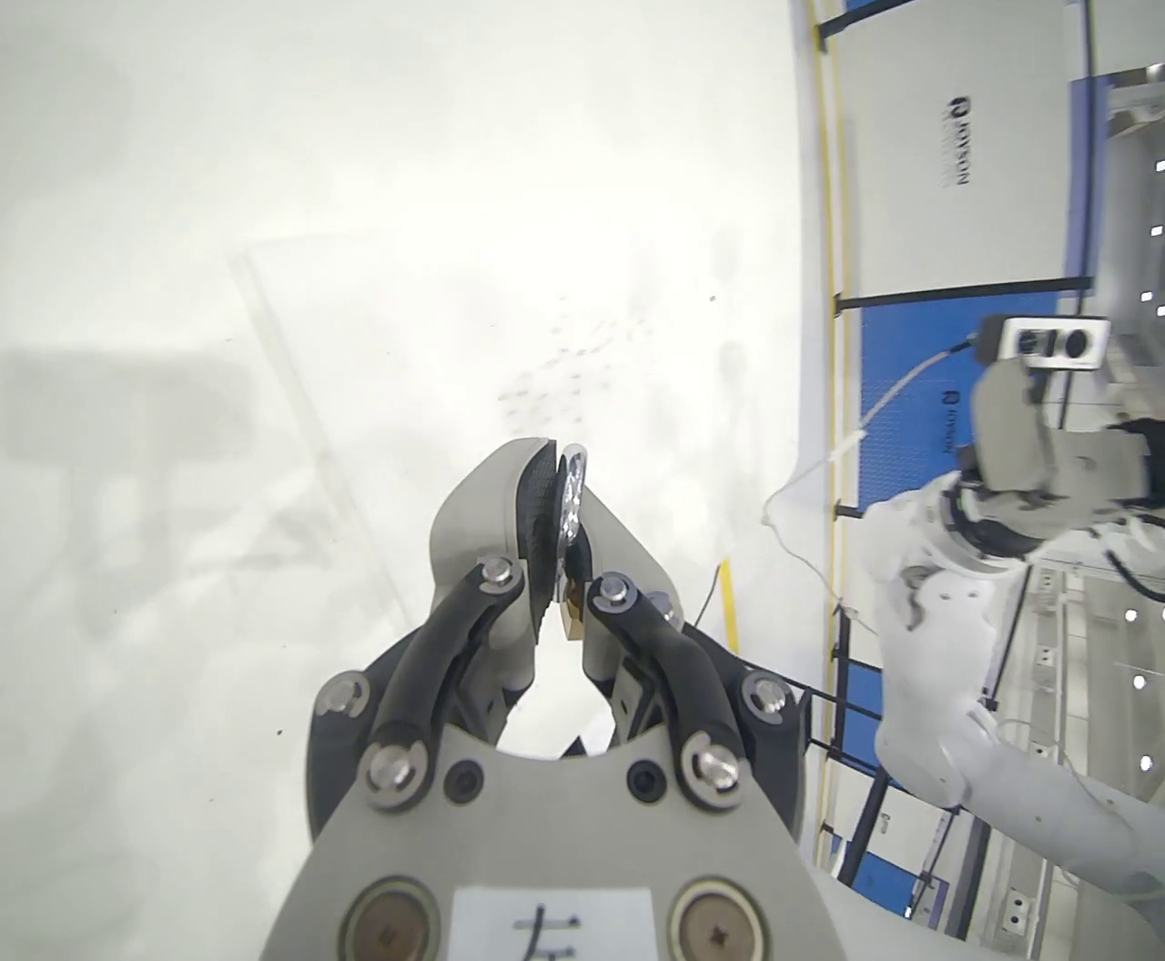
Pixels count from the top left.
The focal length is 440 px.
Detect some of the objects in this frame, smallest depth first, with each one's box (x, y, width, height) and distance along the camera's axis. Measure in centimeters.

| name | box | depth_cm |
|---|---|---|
| white partition panel | [830, 0, 240, 297] | 180.6 |
| blue partition panel | [859, 293, 200, 216] | 256.3 |
| white partition panel | [833, 764, 110, 110] | 338.4 |

